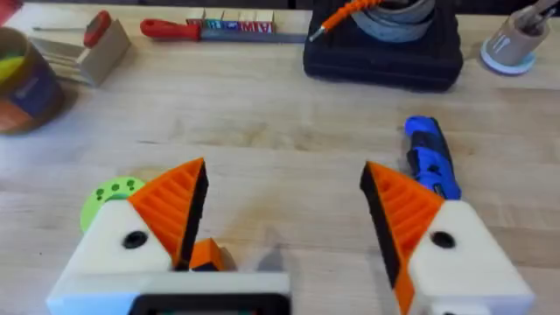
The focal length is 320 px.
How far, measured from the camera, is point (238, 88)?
51.9cm

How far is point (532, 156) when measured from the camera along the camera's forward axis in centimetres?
43.9

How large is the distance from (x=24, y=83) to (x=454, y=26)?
2.037 ft

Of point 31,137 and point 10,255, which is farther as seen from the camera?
point 31,137

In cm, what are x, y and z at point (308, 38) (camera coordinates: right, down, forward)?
(3.7, -17.5, 49.0)

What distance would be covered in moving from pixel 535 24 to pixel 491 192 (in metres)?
0.263

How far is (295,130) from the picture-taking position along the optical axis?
473mm

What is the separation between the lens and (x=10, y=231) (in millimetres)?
406

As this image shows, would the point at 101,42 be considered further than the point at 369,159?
Yes

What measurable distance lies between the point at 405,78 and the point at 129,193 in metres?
0.420

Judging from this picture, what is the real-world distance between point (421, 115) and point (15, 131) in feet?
1.966

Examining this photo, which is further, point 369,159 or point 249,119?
point 249,119

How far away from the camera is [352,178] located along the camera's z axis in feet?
1.413

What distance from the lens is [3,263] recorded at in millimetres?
386

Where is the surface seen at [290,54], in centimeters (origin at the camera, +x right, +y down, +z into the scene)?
(1.2, -17.1, 55.6)

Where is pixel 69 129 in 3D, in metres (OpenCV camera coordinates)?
(-0.327, -0.036, 0.487)

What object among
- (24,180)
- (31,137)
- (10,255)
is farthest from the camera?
(31,137)

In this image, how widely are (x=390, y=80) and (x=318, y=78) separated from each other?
0.112 meters

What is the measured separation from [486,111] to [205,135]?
1.383 feet

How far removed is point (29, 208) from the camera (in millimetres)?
421

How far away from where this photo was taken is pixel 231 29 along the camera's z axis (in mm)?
574

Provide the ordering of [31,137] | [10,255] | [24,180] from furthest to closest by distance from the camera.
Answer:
[31,137] → [24,180] → [10,255]

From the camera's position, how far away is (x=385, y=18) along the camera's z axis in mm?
462
